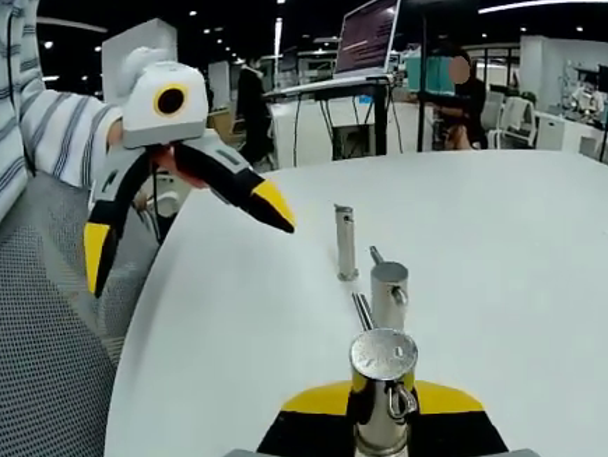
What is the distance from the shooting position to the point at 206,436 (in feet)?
0.441

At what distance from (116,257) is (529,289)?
0.426 m

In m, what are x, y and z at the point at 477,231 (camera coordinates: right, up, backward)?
(0.194, -0.001, -0.293)

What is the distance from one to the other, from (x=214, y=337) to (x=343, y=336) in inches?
3.86

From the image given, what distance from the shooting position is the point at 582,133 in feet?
6.860

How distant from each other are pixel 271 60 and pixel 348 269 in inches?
223.25

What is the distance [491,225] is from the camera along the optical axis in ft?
0.985

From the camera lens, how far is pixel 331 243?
308mm

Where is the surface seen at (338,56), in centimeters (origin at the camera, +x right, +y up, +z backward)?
(8.4, 55.7, -83.7)

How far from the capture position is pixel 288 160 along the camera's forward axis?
195.5cm

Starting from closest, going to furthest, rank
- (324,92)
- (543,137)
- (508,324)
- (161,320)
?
(508,324)
(161,320)
(324,92)
(543,137)

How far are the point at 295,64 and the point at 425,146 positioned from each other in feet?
12.823

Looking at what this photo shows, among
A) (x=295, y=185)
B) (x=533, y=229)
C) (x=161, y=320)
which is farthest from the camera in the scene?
(x=295, y=185)

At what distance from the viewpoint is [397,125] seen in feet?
6.254

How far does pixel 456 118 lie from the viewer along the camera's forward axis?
1.755 meters

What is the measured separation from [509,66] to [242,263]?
249.68 inches

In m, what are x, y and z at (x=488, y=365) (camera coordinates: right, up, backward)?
(0.113, -0.086, -0.144)

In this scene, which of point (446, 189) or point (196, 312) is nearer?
point (196, 312)

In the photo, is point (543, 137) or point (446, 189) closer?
point (446, 189)

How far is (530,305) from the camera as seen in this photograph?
0.588 ft

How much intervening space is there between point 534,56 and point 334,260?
6.198 metres

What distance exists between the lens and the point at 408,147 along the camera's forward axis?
1961 mm

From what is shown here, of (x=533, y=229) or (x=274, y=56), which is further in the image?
(x=274, y=56)
